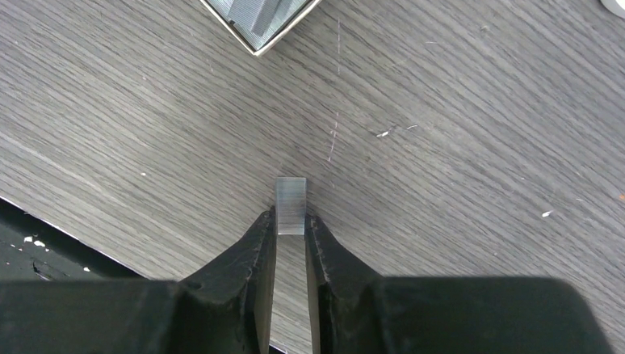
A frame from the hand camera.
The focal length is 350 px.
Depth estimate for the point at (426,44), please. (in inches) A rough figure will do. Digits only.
5
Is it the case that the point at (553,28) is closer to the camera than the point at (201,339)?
No
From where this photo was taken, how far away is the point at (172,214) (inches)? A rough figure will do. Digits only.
6
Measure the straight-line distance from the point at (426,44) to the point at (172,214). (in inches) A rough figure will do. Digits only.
5
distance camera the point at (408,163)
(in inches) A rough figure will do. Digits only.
6
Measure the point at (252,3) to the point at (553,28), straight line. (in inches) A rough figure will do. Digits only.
4
